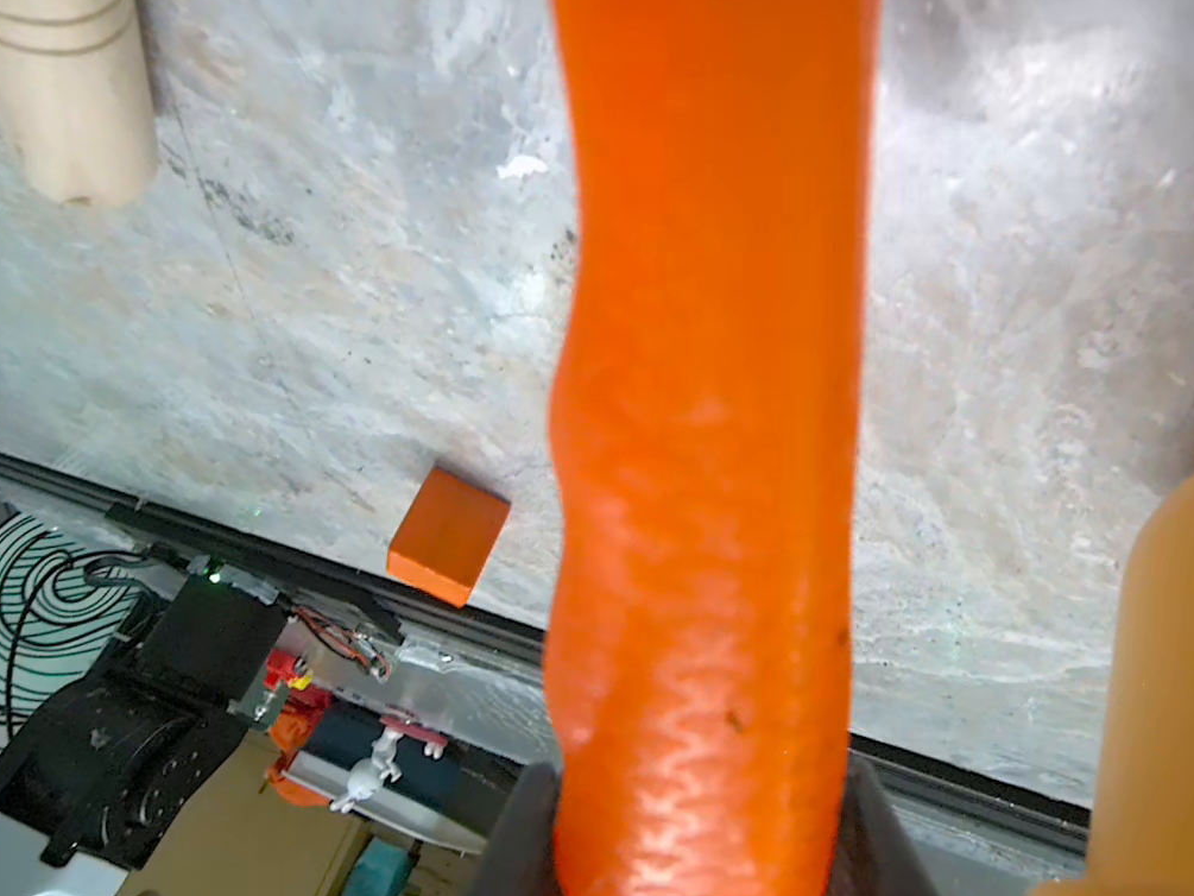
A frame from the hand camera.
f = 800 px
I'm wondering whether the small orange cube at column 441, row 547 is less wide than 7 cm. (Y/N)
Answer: Y
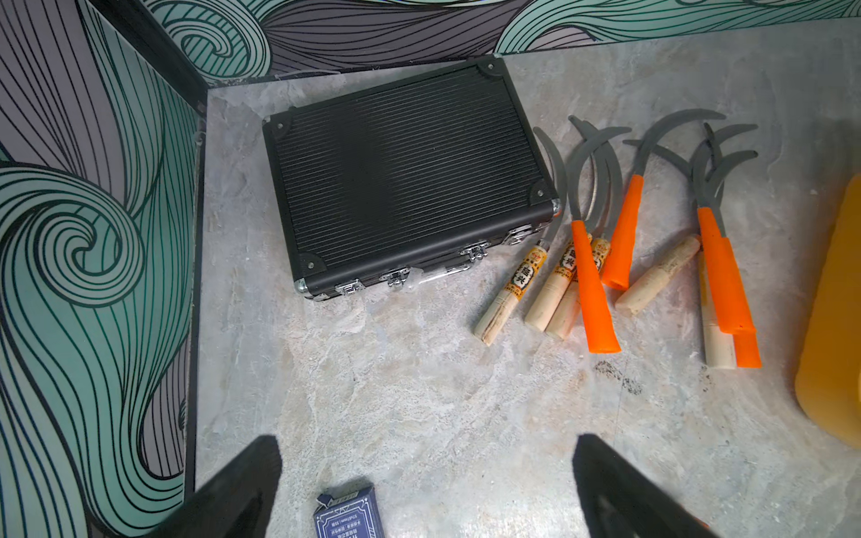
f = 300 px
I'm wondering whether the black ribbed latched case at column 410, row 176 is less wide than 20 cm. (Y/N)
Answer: N
